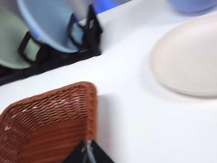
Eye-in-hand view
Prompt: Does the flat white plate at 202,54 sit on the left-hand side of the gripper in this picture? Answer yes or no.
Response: No.

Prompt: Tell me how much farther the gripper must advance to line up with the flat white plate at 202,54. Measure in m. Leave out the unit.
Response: 0.310

